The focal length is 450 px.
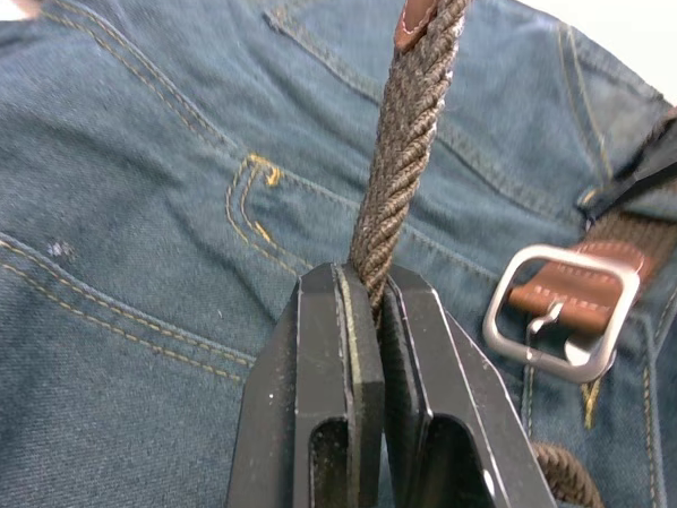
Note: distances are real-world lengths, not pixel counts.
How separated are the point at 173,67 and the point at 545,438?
250 mm

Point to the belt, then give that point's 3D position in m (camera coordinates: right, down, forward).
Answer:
[405,154], at (0.012, -0.018, 0.079)

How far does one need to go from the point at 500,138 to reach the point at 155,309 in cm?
22.6

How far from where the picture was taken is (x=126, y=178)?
0.607 feet

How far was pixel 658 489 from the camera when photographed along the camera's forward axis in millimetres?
147

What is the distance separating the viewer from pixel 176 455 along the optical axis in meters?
0.134

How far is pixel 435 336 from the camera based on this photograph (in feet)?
0.223

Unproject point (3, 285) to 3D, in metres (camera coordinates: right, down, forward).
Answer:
(-0.110, 0.010, 0.146)

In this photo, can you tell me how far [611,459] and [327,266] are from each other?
0.463 feet

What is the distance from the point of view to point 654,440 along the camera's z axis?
0.157 m

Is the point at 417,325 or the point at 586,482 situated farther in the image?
the point at 586,482

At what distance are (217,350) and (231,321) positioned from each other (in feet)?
0.038

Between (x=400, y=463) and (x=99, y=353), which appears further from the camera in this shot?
(x=99, y=353)

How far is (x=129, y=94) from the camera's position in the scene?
0.214m

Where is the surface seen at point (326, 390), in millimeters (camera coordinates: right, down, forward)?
(-2, 18, 59)

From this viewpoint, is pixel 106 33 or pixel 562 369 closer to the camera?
pixel 562 369

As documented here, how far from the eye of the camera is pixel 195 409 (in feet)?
0.467

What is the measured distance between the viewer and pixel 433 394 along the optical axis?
6.0cm

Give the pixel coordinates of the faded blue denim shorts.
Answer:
[117, 188]
